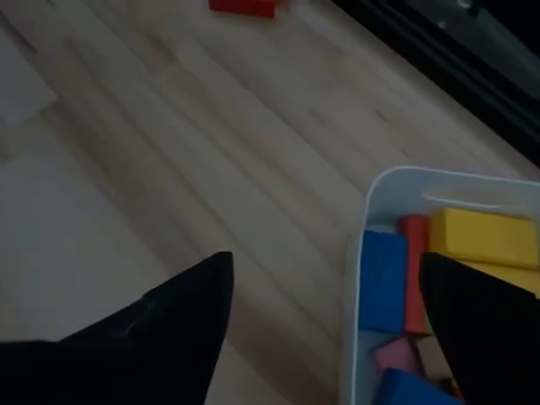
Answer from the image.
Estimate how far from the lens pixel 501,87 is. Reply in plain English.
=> 30.6 centimeters, roughly.
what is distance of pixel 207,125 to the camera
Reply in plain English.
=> It's about 30.1 centimeters away.
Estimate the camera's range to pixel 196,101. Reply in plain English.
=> Roughly 30.9 centimeters.
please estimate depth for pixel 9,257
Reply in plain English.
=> Depth: 26.0 centimeters.
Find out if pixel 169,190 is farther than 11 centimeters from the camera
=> yep
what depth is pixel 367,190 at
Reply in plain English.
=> About 28.4 centimeters from the camera.
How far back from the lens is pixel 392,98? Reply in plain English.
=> Estimated at 31.6 centimeters.
